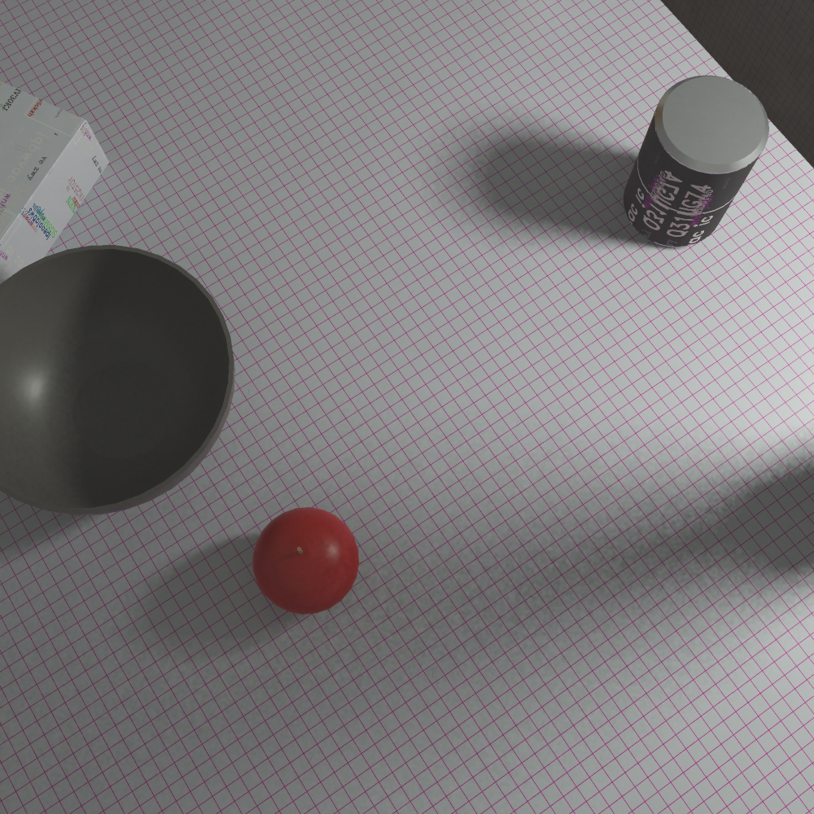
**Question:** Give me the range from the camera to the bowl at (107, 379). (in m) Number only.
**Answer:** 0.699

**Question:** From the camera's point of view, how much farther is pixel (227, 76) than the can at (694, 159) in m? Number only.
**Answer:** 0.152

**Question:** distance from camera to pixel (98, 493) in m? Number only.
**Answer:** 0.654

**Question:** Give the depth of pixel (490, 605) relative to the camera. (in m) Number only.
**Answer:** 0.652

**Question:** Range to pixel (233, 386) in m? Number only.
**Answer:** 0.624

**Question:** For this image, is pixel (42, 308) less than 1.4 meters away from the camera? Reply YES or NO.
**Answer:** YES

